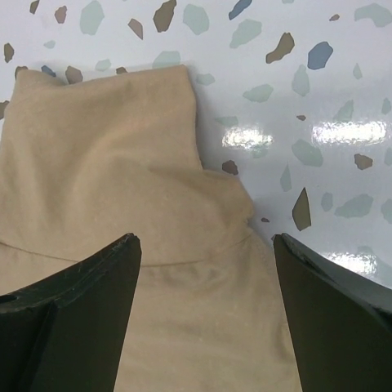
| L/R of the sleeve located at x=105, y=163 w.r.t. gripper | Left. |
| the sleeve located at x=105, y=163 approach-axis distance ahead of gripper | 3 in. |
